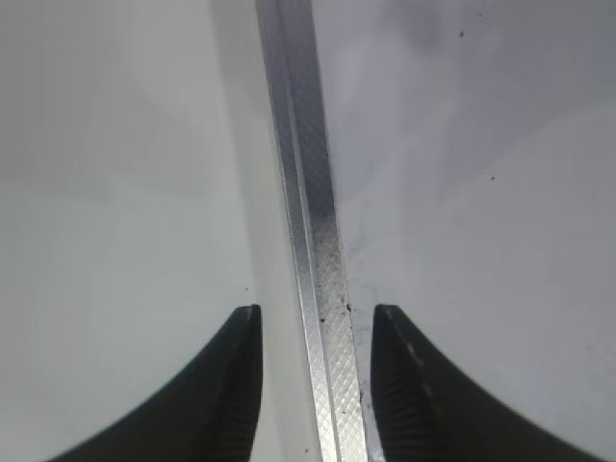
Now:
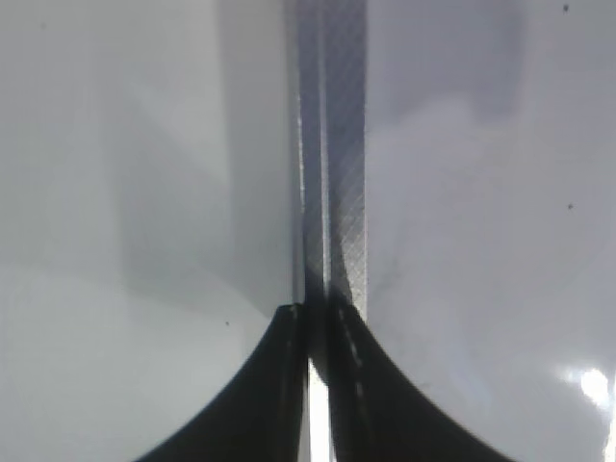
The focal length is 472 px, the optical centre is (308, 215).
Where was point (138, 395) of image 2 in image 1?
[187, 348]
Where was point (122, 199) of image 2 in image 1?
[169, 202]
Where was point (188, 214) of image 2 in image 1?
[214, 210]
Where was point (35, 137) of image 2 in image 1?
[110, 163]
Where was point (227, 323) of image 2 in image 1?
[248, 291]
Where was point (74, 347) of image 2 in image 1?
[141, 312]
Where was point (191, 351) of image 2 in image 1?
[223, 314]
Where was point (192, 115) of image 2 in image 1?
[212, 140]
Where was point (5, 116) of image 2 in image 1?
[91, 151]
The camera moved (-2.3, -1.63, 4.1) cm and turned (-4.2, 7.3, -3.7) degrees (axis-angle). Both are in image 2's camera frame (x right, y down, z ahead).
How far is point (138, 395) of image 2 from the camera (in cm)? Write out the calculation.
In image 1: (187, 348)
Lens distortion: small
Without the rotation = (187, 348) rotated by (4.2, -7.3, 3.7) degrees = (116, 306)
Shift in y = 306 - 395 = -89 px
Pixels from centre = 306 - 215 = 91 px
Depth = (focal length * move down - pixels from centre * move ahead) / shift = (472 * (-1.63) - 91 * 4.1) / (-89) = (-769.36 - 373.1) / (-89) = -1142.46 / (-89) = 12.8 cm
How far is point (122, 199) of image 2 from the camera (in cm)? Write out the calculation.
In image 1: (169, 202)
Lens distortion: small
Without the rotation = (169, 202) rotated by (4.2, -7.3, 3.7) degrees = (102, 154)
Shift in y = 154 - 199 = -45 px
Pixels from centre = 154 - 215 = -61 px
Depth = (focal length * move down - pixels from centre * move ahead) / shift = (472 * (-1.63) - (-61) * 4.1) / (-45) = (-769.36 - (-250.1)) / (-45) = -519.26 / (-45) = 11.5 cm
